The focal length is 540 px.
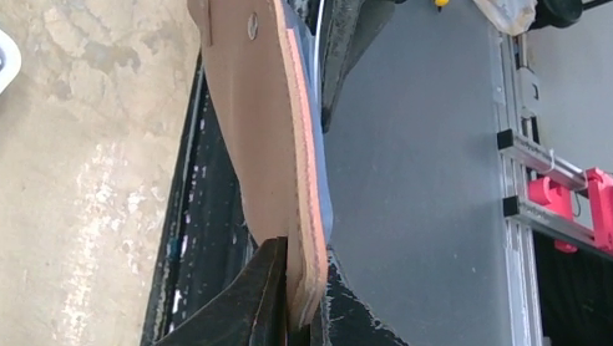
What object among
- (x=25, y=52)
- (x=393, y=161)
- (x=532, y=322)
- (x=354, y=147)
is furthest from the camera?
(x=532, y=322)

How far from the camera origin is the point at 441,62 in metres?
0.793

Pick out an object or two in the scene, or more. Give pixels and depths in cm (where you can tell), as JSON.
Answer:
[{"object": "brown card holder", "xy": [247, 110]}, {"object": "white tray", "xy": [5, 46], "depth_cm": 36.1}]

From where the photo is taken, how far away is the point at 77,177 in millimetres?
412

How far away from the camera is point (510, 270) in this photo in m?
0.766

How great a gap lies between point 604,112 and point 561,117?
19.7 centimetres

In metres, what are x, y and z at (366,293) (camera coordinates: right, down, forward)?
(0.065, 0.127, 0.569)

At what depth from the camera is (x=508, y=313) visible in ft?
2.420

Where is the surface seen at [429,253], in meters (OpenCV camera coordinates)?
(0.151, 0.099, 0.654)

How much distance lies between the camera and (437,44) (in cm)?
79.8

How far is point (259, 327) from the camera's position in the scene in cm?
8.8

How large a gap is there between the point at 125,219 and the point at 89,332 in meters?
0.088

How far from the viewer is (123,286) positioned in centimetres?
41.4

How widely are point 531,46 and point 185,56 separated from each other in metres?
2.668

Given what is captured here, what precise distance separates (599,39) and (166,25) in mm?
2602

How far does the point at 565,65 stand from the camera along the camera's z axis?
2.605 metres

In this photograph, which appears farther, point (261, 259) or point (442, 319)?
point (442, 319)
